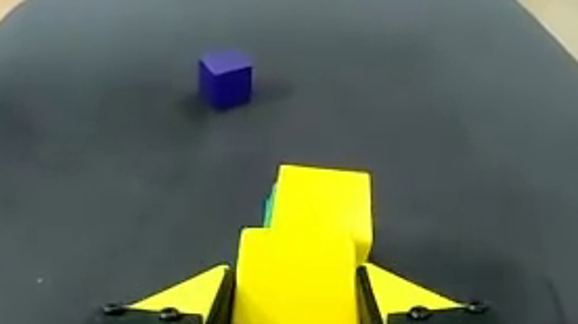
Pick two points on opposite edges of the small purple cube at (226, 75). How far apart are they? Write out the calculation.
Actual span ≈ 4.2 cm
Endpoints: (226, 51), (226, 107)
Apparent span = 107 - 51 = 56 px
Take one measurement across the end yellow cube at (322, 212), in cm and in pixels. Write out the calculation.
Actual span ≈ 3.0 cm
Endpoints: (274, 208), (372, 218)
Apparent span = sqrt((372 - 274)^2 + (218 - 208)^2) = 99 px
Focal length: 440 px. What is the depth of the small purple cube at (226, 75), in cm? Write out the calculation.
Depth = focal length * actual span / apparent span = 440 * 4.2 / 56 = 33.0 cm
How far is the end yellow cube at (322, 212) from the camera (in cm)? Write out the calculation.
Depth = focal length * actual span / apparent span = 440 * 3.0 / 99 = 13.3 cm
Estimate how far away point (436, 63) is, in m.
0.410
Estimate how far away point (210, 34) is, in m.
0.417
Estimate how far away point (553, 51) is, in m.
0.473
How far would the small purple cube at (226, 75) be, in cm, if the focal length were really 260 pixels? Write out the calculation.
Depth = focal length * actual span / apparent span = 260 * 4.2 / 56 = 19.5 cm
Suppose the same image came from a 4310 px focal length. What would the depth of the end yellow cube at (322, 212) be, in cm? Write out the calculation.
Depth = focal length * actual span / apparent span = 4310 * 3.0 / 99 = 130.6 cm
